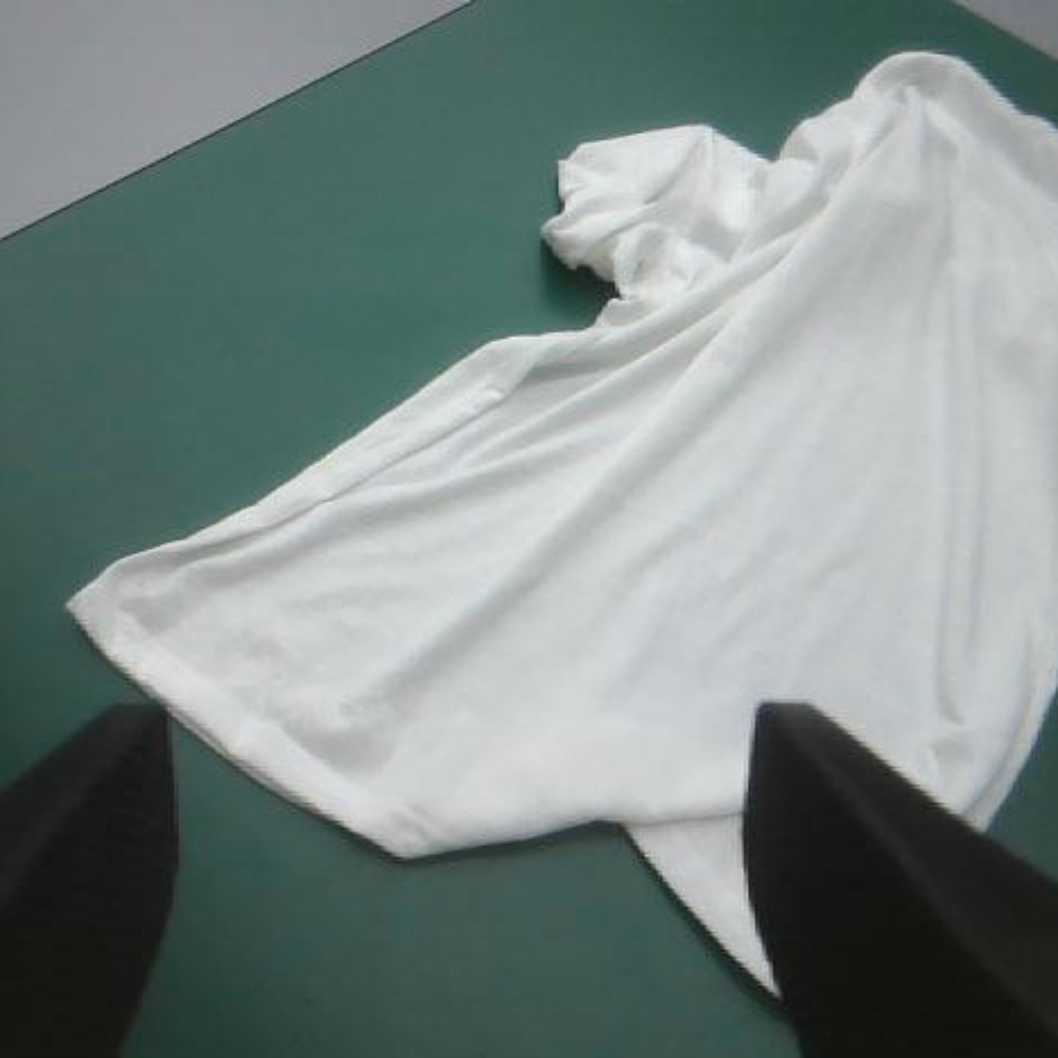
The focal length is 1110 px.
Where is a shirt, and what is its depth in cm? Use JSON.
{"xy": [740, 521], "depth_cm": 56.2}
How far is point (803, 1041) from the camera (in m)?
0.105
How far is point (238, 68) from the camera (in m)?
0.758
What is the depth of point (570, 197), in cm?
66.9
